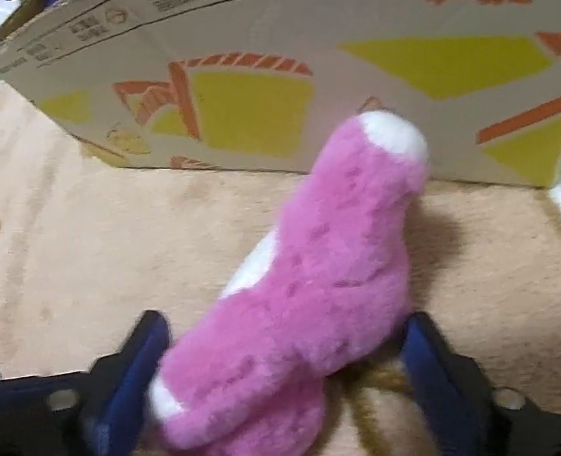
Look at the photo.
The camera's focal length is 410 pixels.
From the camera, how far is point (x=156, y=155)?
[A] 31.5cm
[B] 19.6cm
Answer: [B]
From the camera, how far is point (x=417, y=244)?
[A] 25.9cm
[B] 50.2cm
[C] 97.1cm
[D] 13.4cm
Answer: [D]
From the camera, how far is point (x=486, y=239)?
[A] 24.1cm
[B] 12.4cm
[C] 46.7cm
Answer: [B]
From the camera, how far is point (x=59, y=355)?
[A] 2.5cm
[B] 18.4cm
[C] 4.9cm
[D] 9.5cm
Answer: [B]
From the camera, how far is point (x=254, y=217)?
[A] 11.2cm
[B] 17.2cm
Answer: [B]
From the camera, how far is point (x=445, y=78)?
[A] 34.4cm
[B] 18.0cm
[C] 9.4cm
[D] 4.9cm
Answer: [C]
